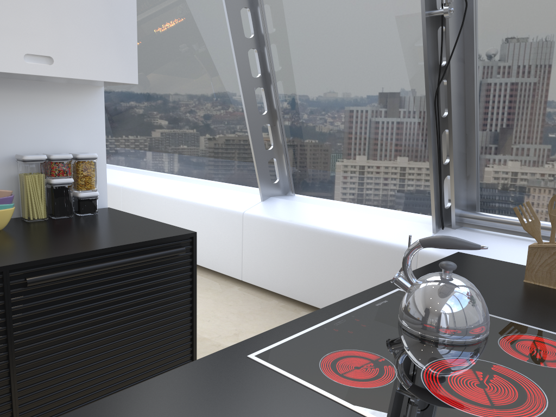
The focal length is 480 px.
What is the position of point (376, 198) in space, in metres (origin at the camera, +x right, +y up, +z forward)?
(0.73, 0.08, 3.61)

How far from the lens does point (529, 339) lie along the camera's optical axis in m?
1.16

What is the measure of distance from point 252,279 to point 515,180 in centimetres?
207

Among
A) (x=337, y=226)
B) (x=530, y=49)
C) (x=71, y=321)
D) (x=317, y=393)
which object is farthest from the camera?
(x=337, y=226)

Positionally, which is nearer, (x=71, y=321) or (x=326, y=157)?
(x=71, y=321)

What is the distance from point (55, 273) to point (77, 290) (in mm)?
125

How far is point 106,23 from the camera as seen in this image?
222 cm

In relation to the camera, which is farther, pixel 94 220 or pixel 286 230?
pixel 286 230

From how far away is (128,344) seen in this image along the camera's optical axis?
2007 millimetres

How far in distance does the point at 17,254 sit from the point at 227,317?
184 cm

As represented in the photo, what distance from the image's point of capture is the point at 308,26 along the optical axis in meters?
3.42

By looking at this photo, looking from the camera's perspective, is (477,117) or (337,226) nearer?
(477,117)

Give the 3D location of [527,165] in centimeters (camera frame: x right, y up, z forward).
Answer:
(144, 25, 277)

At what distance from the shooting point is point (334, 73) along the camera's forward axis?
11.3ft

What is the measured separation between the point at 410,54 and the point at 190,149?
8.78ft

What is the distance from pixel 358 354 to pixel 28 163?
185cm

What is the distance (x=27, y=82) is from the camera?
2.33 metres

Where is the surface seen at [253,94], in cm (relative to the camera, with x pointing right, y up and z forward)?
(-19, 90, 379)

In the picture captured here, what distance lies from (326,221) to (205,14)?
2078 millimetres

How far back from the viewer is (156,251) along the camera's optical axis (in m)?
2.05

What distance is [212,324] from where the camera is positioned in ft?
10.7

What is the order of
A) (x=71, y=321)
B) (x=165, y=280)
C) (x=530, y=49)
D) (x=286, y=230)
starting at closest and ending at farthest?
(x=71, y=321), (x=165, y=280), (x=530, y=49), (x=286, y=230)

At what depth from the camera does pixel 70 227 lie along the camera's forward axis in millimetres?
2183
